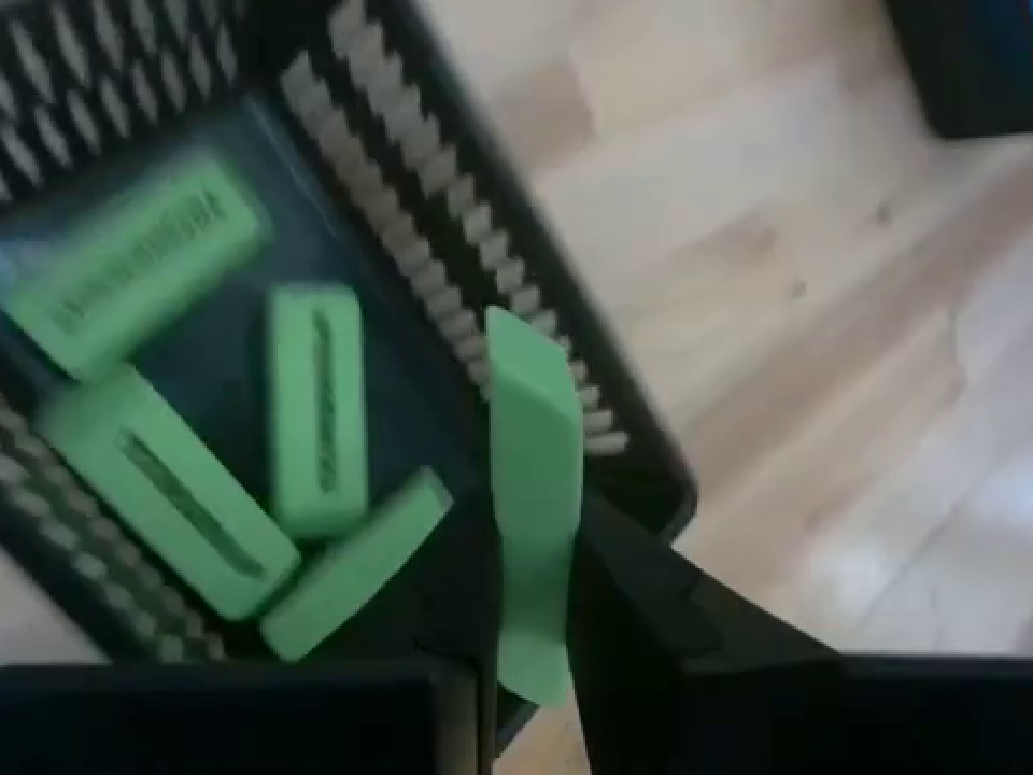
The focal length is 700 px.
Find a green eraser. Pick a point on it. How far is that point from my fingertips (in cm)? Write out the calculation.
Where the fingertips would meet: at (532, 516), depth ≈ 11.0 cm
Green eraser: at (115, 429), depth ≈ 14.6 cm
Forward = object depth - fingertip depth = 14.6 - 11.0 = 3.6 cm
Right of the fingertips ≈ -8.4 cm
Down from the fingertips ≈ -1.2 cm
Distance = √(forward² + right² + down²) = √(3.6² + (-8.4)² + (-1.2)²) = 9.2 cm
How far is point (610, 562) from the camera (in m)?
0.078
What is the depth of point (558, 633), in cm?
9.4
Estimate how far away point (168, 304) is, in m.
0.154
